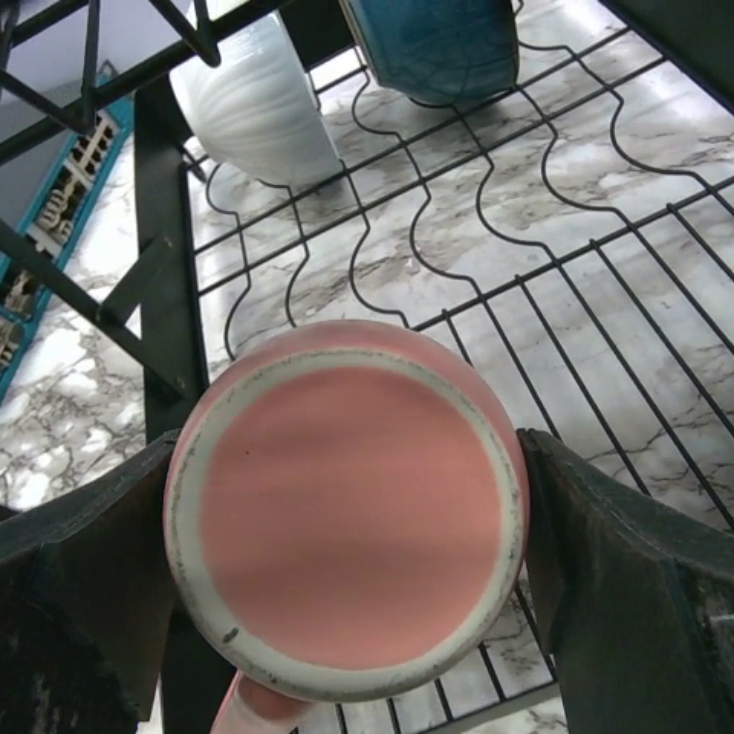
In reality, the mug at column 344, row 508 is 64 millimeters wide.
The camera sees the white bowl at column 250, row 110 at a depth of 299 millimeters.
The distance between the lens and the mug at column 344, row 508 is 105 millimeters.
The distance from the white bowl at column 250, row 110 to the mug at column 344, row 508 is 256 millimeters.
